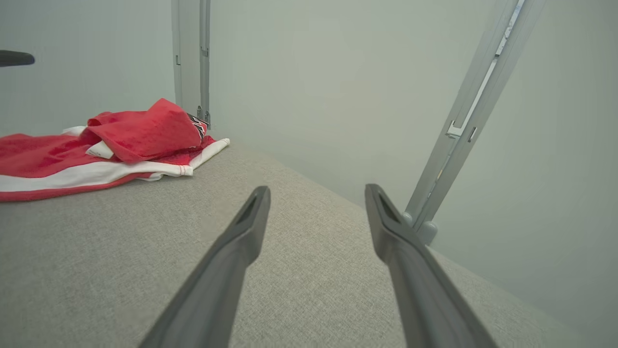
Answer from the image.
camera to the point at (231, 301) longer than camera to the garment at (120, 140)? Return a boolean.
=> false
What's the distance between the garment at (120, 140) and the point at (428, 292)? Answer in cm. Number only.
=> 38.9
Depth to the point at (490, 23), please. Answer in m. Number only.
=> 0.454
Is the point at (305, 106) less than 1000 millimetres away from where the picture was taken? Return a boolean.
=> true
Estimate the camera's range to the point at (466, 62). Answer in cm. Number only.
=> 49.5
